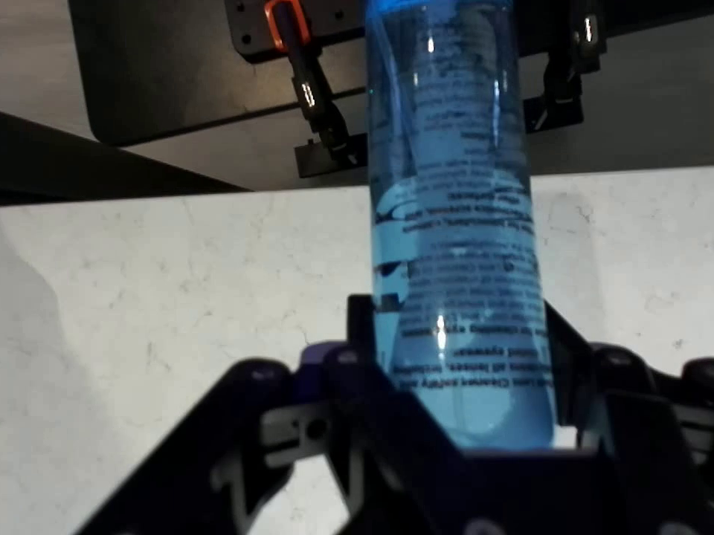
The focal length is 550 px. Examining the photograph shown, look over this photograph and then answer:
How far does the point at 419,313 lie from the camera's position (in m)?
0.136

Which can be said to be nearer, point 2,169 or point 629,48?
point 2,169

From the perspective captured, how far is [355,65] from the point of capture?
0.439 m

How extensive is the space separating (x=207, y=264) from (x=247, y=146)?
40.10 inches

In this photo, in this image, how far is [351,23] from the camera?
39.8cm

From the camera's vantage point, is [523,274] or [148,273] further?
[148,273]

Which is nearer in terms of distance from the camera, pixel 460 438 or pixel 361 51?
pixel 460 438

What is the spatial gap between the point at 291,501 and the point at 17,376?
0.204m

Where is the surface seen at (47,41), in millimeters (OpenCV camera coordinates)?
(-752, -550, 1311)

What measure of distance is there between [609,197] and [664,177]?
0.032 meters

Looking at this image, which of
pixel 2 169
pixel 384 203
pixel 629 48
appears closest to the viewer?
pixel 384 203

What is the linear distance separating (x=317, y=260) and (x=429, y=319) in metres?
0.213

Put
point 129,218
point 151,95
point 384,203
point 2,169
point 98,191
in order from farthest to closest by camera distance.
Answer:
point 98,191, point 151,95, point 2,169, point 129,218, point 384,203

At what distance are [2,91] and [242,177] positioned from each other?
2.063ft

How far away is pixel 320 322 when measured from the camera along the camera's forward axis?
0.343 metres

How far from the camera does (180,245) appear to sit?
350mm

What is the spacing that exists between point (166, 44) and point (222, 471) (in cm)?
45.4

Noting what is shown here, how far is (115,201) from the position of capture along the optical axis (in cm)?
35.4

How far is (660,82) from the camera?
4.030 ft

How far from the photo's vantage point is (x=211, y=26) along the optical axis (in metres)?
0.452

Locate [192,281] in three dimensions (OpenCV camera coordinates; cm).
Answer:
(-10.7, 0.9, 35.0)

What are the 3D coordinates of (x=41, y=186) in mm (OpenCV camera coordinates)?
(-276, -70, 471)

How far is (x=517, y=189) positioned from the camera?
0.144 m
